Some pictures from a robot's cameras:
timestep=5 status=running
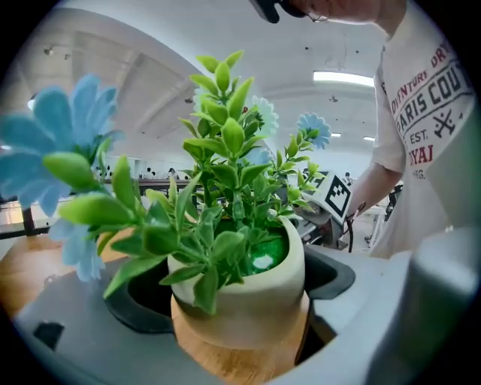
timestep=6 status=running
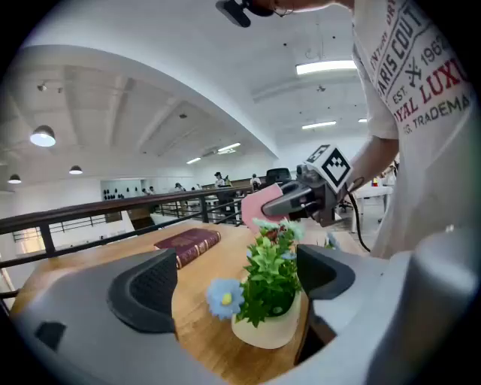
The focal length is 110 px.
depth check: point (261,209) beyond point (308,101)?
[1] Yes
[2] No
[2] No
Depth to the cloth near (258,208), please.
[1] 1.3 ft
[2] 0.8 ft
[2] 0.8 ft
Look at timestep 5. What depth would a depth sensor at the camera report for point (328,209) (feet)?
0.5 ft
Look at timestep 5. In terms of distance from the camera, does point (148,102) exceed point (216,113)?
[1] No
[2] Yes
[2] Yes
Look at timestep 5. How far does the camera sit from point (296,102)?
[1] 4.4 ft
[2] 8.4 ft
[2] 8.4 ft
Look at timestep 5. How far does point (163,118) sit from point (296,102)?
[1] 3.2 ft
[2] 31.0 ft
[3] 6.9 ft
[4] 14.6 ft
[4] 14.6 ft
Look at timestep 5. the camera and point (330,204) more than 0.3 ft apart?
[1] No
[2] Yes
[2] Yes
